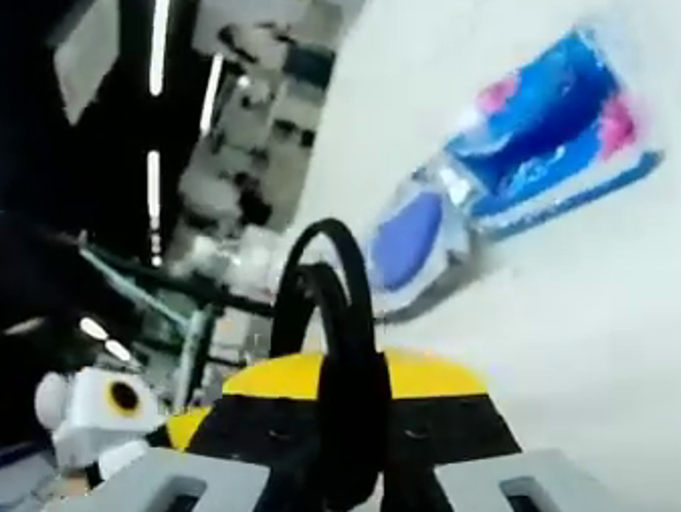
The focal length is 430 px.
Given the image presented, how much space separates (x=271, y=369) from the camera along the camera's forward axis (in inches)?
4.09

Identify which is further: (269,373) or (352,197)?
(352,197)

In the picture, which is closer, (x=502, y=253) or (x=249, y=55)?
(x=502, y=253)

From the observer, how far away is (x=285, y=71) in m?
3.473

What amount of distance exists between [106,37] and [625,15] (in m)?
3.651

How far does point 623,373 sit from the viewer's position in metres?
0.139

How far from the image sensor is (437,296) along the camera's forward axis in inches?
11.67

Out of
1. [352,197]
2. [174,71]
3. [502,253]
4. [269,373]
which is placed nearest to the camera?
[269,373]

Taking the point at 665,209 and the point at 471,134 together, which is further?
the point at 471,134

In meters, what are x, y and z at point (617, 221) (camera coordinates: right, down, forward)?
(0.122, -0.009, 0.161)

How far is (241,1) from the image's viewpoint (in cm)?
400.3

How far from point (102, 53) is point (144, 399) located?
11.669 feet

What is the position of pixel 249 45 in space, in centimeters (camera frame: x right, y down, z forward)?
(-79.9, -178.1, 329.5)

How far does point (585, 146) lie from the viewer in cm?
18.4

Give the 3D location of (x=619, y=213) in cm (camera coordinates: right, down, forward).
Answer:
(12.3, -1.3, 16.0)

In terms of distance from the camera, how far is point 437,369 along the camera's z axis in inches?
4.04

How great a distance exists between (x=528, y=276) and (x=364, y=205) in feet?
1.041

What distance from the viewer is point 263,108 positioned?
450.8 cm

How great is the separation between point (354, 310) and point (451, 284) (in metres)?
0.178

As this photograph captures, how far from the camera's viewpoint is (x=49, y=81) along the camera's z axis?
2497 millimetres

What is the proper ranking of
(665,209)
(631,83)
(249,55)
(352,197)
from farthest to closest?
1. (249,55)
2. (352,197)
3. (631,83)
4. (665,209)

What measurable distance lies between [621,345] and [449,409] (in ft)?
0.345

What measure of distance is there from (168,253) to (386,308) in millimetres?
5419
